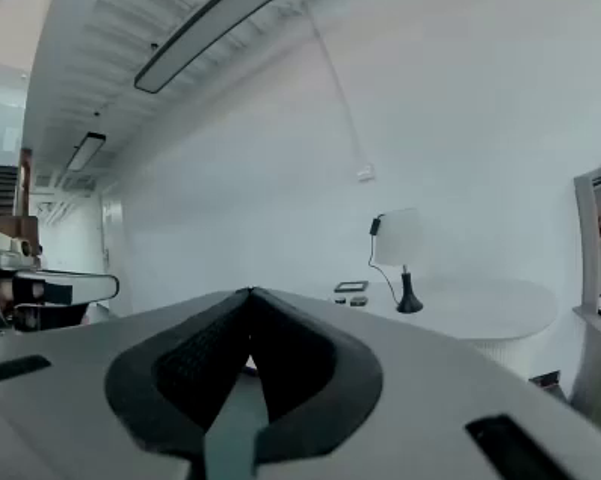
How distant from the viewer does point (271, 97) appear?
4.247ft

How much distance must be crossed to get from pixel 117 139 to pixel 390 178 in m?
2.912

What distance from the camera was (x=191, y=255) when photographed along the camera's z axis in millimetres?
1821

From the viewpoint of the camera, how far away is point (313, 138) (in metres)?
1.239

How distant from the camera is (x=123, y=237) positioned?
237.8cm

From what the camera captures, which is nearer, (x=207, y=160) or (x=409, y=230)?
(x=409, y=230)

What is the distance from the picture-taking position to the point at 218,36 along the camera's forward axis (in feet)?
2.806

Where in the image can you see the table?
(480, 308)

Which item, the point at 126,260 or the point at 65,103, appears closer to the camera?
the point at 65,103

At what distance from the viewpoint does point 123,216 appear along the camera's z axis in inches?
91.91

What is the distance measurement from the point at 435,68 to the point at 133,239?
3.102m

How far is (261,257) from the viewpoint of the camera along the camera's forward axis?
1518 mm

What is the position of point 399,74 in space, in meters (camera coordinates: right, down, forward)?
(0.564, -0.824, 0.980)

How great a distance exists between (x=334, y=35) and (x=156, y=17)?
1.177 m

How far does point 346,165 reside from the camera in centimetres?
119.8

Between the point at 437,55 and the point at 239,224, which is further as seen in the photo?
the point at 239,224

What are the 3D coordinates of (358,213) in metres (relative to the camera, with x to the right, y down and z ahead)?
(0.309, -0.133, 1.220)

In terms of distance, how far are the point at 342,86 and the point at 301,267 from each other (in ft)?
3.572
